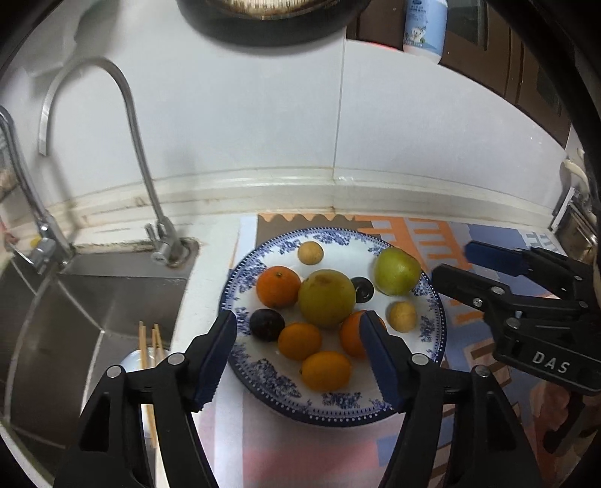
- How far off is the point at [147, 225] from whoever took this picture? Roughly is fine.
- Roughly 21 cm.
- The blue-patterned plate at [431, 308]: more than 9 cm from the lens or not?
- Yes.
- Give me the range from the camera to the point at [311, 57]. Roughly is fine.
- Roughly 20 cm.
